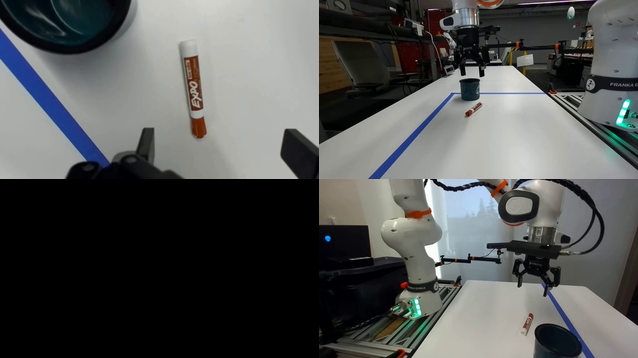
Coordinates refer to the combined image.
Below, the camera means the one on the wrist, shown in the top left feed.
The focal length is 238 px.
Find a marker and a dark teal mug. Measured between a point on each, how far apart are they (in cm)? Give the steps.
Marker: at (193, 86), depth ≈ 27.7 cm
Dark teal mug: at (69, 21), depth ≈ 24.8 cm
Difference across the image ≈ 14.7 cm
Depth difference = 27.7 − 24.8 = 2.9 cm
Total distance = √(difference across the image² + depth difference²) = √(14.7² + 2.9²) = 15.0 cm
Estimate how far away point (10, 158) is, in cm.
30.4
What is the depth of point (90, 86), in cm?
28.2
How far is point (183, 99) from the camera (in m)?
0.292
